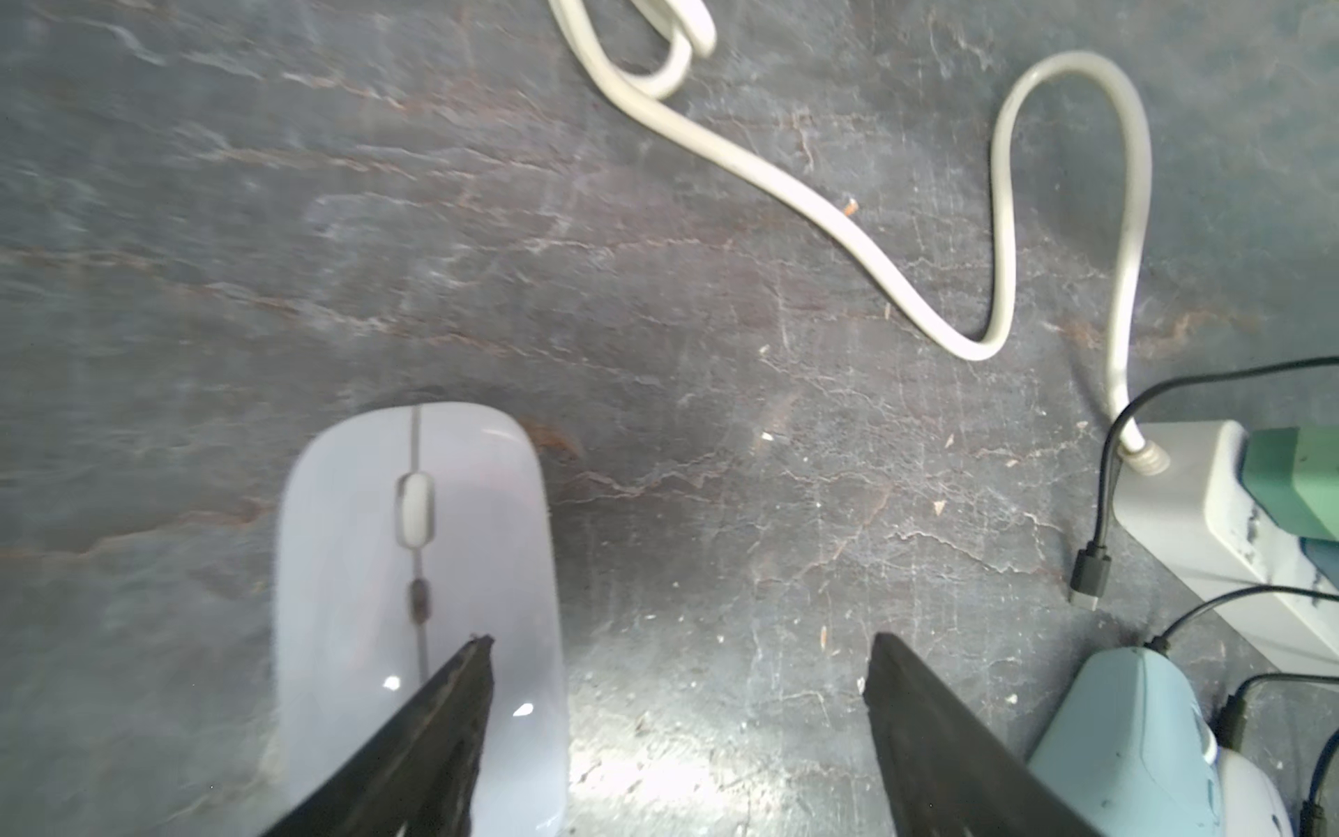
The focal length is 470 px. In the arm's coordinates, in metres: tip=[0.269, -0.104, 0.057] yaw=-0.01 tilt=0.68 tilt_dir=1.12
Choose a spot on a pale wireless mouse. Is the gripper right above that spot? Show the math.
Pale wireless mouse: pixel (414, 550)
Going straight down, the gripper lands at: (627, 610)
Error right in the picture: about -0.054 m
Error up in the picture: about 0.021 m
Picture right, in the arm's axes = (cos(yaw), sin(yaw)) = (cos(-0.01), sin(-0.01)) = (1.000, -0.010)
Picture up, in the arm's axes = (-sin(yaw), cos(yaw)) = (0.010, 1.000)
Move = error right * picture right + error up * picture up = -0.054 * (1.000, -0.010) + 0.021 * (0.010, 1.000) = (-0.054, 0.022) m
New position = tip + move = (0.269, -0.104) + (-0.054, 0.022) = (0.215, -0.082) m
Distance to move = sqrt((-0.054)^2 + 0.022^2) = 0.058 m
Lined up (within 0.02 m)? 0.058 >= 0.02, so no
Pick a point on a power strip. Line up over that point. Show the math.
Power strip: pixel (1194, 508)
Going straight down, the gripper lands at: (627, 610)
Error right in the picture: about 0.219 m
Error up in the picture: about 0.023 m
Picture right, in the arm's axes = (cos(yaw), sin(yaw)) = (cos(-0.01), sin(-0.01)) = (1.000, -0.010)
Picture up, in the arm's axes = (-sin(yaw), cos(yaw)) = (0.010, 1.000)
Move = error right * picture right + error up * picture up = 0.219 * (1.000, -0.010) + 0.023 * (0.010, 1.000) = (0.219, 0.021) m
New position = tip + move = (0.269, -0.104) + (0.219, 0.021) = (0.488, -0.083) m
Distance to move = sqrt(0.219^2 + 0.021^2) = 0.220 m
Lined up before the move (within 0.02 m)? 0.220 >= 0.02, so no
